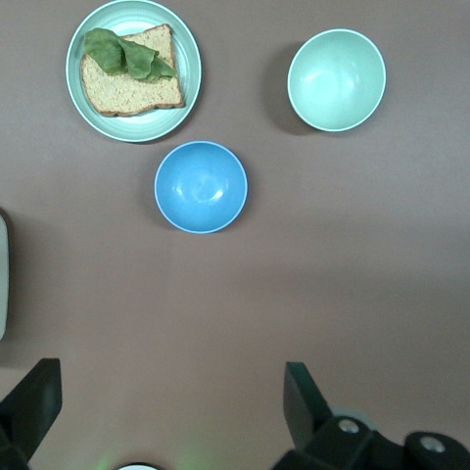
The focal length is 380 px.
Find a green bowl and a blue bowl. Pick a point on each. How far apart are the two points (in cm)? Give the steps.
Green bowl: at (336, 77), depth ≈ 56.2 cm
Blue bowl: at (201, 185), depth ≈ 59.6 cm
Difference in the image plane ≈ 25.5 cm
Depth difference = 59.6 - 56.2 = 3.4 cm
Total distance = √(difference in the image plane² + depth difference²) = √(25.5² + 3.4²) = 25.7 cm
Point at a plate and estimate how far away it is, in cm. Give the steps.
Position in the image: (125, 17)
Opposite edges: (66, 70), (201, 70)
Size in pixels = 201 - 66 = 135 px
Real size ≈ 19.9 cm
Distance = focal length × real size / size in pixels = 380 × 19.9 / 135 = 56.0 cm
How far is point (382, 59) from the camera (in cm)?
52.3
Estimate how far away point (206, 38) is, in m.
0.566
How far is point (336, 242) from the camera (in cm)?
61.9
